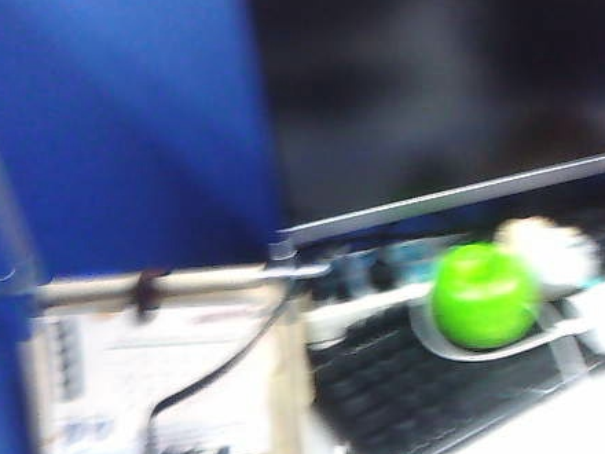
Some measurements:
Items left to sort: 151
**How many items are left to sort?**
There are 151 items left to sort.

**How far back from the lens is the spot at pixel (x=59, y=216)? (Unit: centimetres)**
61.8 cm

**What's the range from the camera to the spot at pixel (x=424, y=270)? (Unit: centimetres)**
62.5 cm

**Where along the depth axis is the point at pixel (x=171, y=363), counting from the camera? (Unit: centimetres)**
46.2 cm

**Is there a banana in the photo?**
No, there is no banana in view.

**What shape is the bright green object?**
It is round, like an apple.

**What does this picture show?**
A blurry, tilted view of a desk with a dark screen, a black keyboard, a bright green apple-like object, some papers and a blue panel.

